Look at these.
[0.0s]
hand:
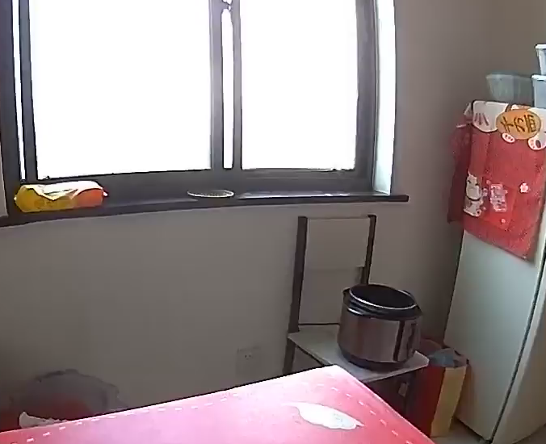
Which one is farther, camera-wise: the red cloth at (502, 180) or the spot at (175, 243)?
The farther one is the red cloth at (502, 180).

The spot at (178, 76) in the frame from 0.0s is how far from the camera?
Approximately 1.56 meters.

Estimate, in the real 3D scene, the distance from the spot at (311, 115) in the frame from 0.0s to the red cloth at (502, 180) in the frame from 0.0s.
That's roughly 0.79 meters.

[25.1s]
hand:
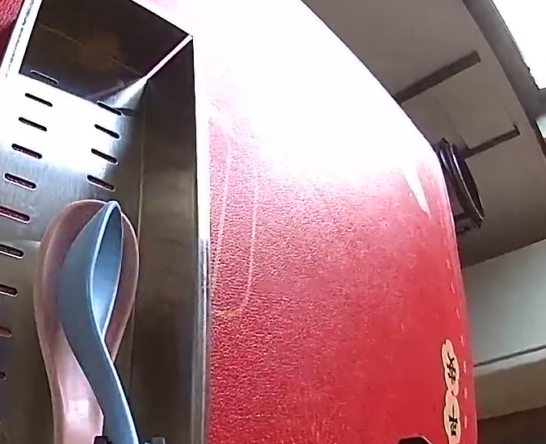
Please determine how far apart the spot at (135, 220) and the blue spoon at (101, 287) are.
Roughly 0.09 meters in a straight line.

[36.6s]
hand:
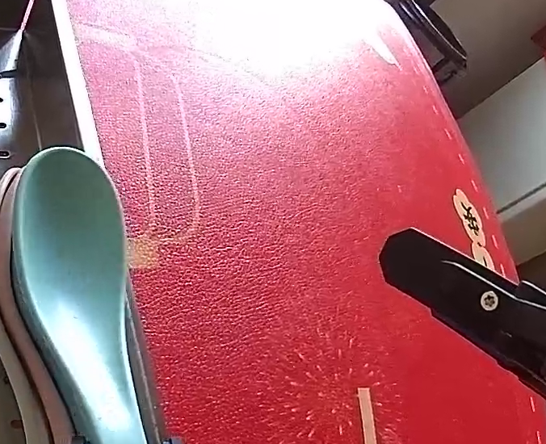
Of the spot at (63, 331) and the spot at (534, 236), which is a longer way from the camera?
The spot at (534, 236) is more distant.

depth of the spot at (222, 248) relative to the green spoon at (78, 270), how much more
0.10 meters behind.

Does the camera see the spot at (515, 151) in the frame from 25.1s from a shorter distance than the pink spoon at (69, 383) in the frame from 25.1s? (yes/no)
No

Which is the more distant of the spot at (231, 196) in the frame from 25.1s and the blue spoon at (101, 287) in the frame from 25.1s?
The spot at (231, 196) in the frame from 25.1s is further.

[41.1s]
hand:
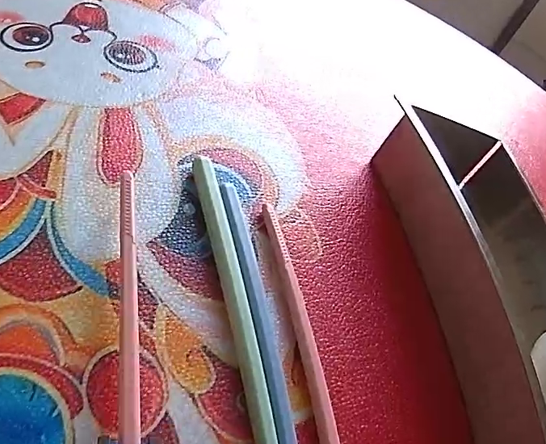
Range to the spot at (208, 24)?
About 0.29 meters from the camera.

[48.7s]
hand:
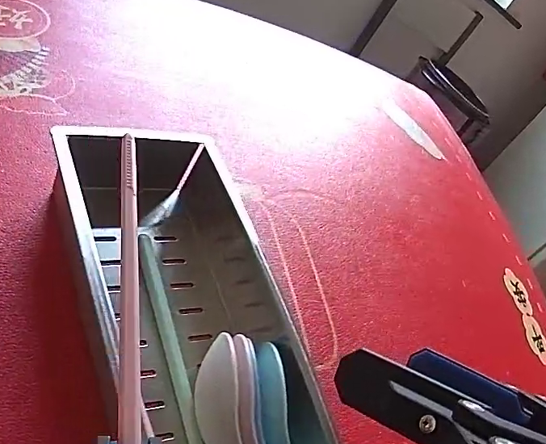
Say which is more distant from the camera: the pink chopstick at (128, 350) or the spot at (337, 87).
The spot at (337, 87).

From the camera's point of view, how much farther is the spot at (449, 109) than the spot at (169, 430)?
by 1.08 meters

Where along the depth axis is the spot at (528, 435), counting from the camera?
It's about 0.11 meters away.

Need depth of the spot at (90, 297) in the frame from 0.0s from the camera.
That's 1.37 meters.

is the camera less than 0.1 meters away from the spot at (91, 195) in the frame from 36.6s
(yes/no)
No

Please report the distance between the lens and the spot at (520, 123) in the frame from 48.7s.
That's 1.98 meters.

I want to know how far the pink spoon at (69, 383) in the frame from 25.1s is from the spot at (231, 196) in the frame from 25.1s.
Best guess: 0.18 meters.

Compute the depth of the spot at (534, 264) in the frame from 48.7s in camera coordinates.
Roughly 1.67 meters from the viewpoint.

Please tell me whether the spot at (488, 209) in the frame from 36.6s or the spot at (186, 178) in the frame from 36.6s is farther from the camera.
It would be the spot at (488, 209) in the frame from 36.6s.

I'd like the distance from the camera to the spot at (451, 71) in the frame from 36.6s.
1.25 meters from the camera.

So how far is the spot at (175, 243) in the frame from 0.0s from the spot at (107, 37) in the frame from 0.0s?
It comes to 0.68 meters.

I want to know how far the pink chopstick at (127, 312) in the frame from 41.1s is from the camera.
0.14 meters, roughly.

